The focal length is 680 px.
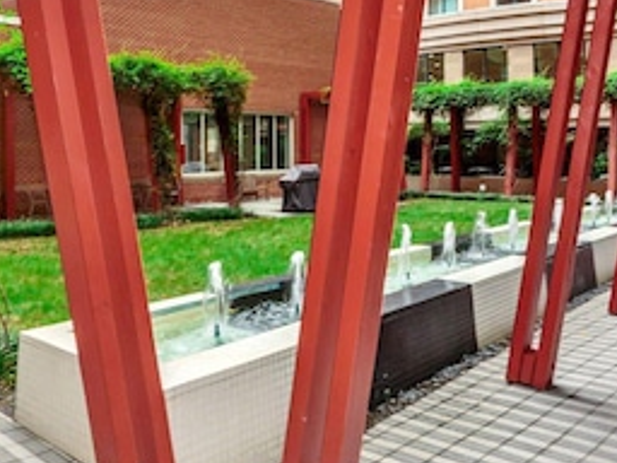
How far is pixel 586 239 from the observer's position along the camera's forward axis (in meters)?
7.64

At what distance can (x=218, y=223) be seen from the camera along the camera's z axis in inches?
513

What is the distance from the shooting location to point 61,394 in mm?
3429

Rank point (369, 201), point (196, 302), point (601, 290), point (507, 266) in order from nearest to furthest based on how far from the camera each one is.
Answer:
point (369, 201)
point (196, 302)
point (507, 266)
point (601, 290)

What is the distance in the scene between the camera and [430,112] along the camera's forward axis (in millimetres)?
19583

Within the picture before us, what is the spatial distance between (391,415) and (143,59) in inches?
408

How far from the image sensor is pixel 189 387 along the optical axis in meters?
2.97

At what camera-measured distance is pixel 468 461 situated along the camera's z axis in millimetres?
3496

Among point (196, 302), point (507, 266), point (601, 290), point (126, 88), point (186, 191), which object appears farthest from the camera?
point (186, 191)

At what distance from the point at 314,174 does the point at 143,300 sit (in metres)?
12.9

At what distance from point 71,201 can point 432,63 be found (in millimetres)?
22368

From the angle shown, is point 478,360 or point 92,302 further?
point 478,360

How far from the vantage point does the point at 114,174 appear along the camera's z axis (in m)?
2.35

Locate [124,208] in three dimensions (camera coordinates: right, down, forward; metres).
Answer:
(-0.68, -0.09, 2.41)

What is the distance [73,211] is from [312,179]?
13.0m

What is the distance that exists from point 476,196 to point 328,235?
53.2 ft

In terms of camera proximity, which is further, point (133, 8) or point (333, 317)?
point (133, 8)

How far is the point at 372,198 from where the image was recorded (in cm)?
230

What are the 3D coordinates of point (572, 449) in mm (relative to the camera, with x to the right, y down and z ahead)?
(1242, 1011, 3695)

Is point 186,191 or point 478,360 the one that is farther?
point 186,191

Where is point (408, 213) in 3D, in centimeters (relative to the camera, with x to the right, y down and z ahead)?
(187, -45, 1376)

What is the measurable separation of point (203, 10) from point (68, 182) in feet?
50.3

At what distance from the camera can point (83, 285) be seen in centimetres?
236
